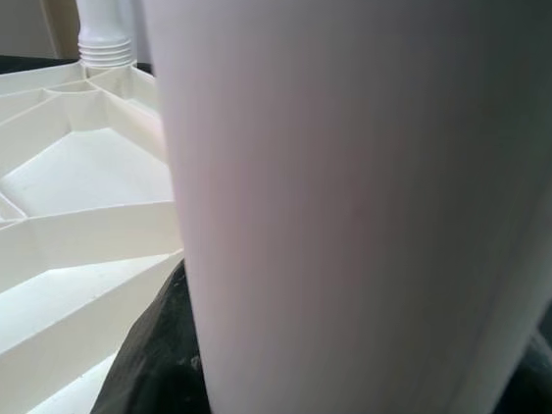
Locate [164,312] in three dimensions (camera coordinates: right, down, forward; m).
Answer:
(-0.018, 0.017, 0.065)

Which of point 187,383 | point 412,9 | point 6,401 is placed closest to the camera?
point 412,9

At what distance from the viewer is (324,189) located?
47 mm

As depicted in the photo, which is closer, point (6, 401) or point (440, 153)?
point (440, 153)

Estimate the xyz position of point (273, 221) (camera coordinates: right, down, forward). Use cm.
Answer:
(0.0, 0.2, 5.1)

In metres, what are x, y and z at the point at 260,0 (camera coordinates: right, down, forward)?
(-0.002, -0.022, 0.042)

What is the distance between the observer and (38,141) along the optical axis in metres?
0.327

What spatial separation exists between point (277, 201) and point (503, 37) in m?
0.030

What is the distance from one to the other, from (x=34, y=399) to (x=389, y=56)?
19.0 centimetres

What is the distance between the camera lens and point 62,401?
16.5cm

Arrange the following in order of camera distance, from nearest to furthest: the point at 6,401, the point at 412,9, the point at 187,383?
the point at 412,9 → the point at 187,383 → the point at 6,401

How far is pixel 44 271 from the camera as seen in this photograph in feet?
0.735

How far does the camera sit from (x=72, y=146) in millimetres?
334

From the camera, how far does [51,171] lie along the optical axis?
30.1cm

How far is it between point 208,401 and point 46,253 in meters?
0.201

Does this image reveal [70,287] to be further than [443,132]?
Yes

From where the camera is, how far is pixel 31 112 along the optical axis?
1.112 feet

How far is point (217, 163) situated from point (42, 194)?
27.1 cm

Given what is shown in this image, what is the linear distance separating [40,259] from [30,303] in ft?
0.091

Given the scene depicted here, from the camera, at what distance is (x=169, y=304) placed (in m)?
0.067

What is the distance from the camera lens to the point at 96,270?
0.230 meters

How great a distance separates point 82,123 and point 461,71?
1.240 feet

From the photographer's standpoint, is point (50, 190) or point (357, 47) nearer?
point (357, 47)
